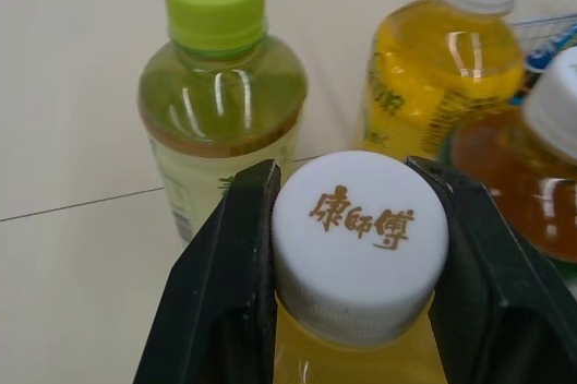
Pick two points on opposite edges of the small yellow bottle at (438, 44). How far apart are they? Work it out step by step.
True size ≈ 5.7 cm
Edges: (377, 34), (523, 59)
Size in pixels = √((523 - 377)² + (59 - 34)²) = 148 px
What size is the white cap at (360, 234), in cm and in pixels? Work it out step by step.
True size ≈ 3.4 cm
Edges: (360, 152), (360, 345)
Size in pixels = 345 - 152 = 193 px
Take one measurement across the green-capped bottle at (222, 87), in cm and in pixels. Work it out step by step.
True size ≈ 5.8 cm
Edges: (140, 115), (299, 63)
Size in pixels = √((299 - 140)² + (115 - 63)²) = 167 px
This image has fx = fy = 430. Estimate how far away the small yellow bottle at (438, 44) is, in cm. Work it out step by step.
Depth = focal length · true size / size in pixels = 430 · 5.7 / 148 = 16.6 cm
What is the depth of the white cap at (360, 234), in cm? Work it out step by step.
Depth = focal length · true size / size in pixels = 430 · 3.4 / 193 = 7.6 cm
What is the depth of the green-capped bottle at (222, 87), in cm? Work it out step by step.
Depth = focal length · true size / size in pixels = 430 · 5.8 / 167 = 14.9 cm
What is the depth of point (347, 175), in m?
0.081
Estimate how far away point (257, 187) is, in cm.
7.9
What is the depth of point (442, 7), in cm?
15.7
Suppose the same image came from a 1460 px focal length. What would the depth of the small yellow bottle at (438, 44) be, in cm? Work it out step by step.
Depth = focal length · true size / size in pixels = 1460 · 5.7 / 148 = 56.2 cm
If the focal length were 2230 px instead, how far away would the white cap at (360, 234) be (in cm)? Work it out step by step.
Depth = focal length · true size / size in pixels = 2230 · 3.4 / 193 = 39.3 cm
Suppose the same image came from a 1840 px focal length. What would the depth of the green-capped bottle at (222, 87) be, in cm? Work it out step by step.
Depth = focal length · true size / size in pixels = 1840 · 5.8 / 167 = 63.9 cm
